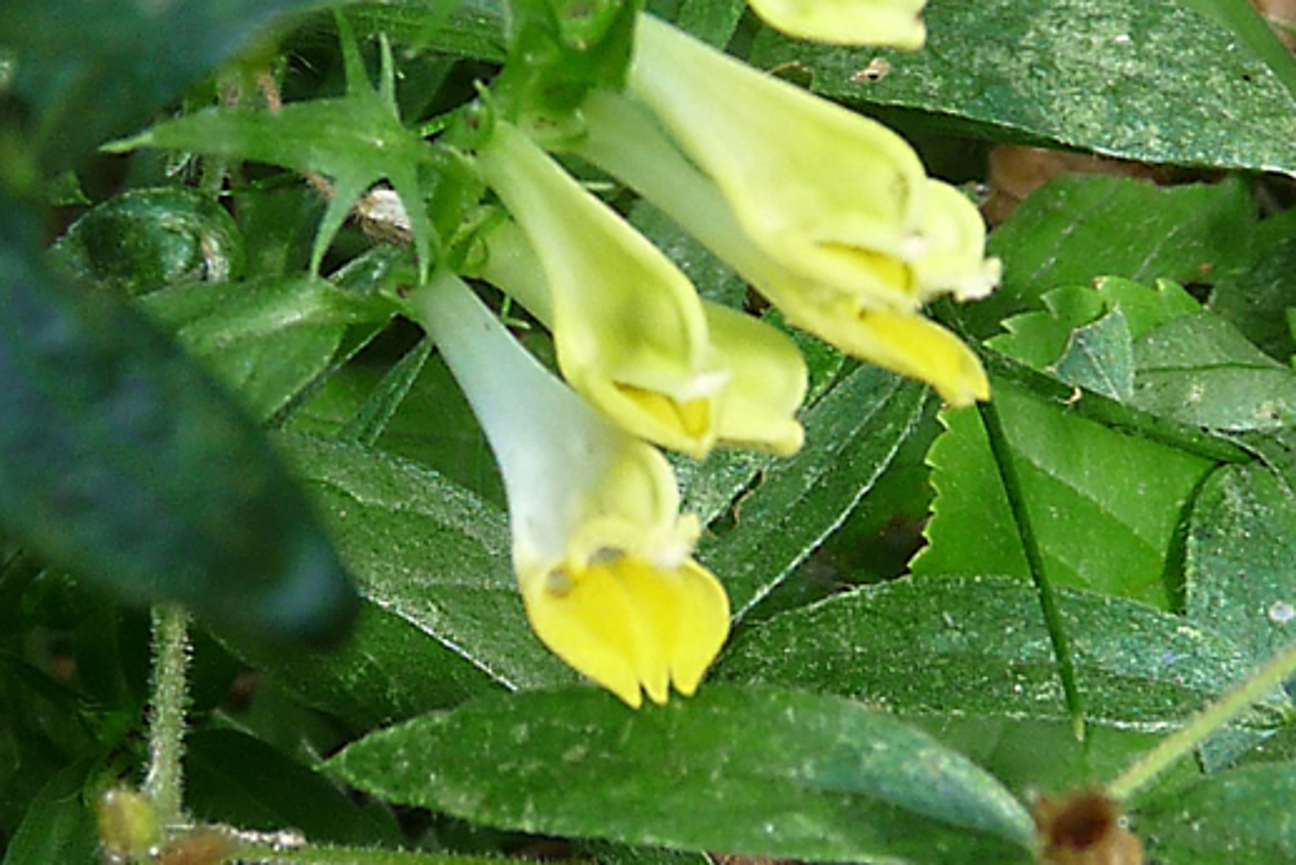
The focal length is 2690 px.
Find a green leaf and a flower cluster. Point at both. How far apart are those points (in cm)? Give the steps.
Green leaf: pixel (700, 775), depth ≈ 8.4 cm
Flower cluster: pixel (648, 317), depth ≈ 8.3 cm
Offset in the image plane ≈ 1.4 cm
Depth offset = 8.4 - 8.3 = 0.1 cm
Distance = √(offset in the image plane² + depth offset²) = √(1.4² + 0.1²) = 1.4 cm
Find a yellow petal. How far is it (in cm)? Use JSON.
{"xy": [630, 623], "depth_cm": 8.4}
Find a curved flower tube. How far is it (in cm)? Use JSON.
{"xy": [582, 517], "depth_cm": 8.4}
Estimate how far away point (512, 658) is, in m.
0.098
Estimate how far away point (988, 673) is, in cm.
9.7
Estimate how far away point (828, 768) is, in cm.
8.4
